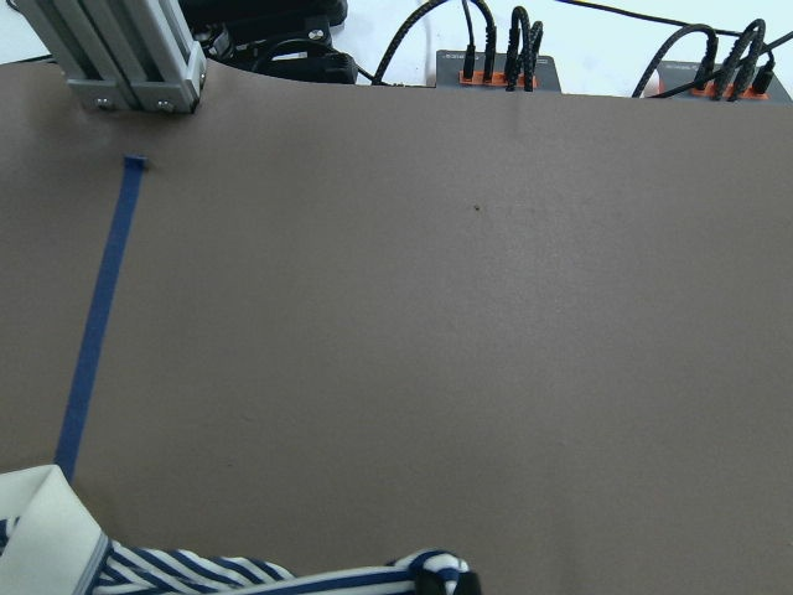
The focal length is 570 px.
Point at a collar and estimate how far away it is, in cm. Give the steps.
Location: (56, 548)
Endpoints: (14, 529), (99, 529)
Apparent span = 99 - 14 = 85 px
Real span: about 3.4 cm
Depth = focal length * real span / apparent span = 570 * 3.4 / 85 = 22.8 cm
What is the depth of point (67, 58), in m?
0.29
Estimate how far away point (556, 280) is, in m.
0.29
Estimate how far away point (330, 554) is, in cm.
24.5
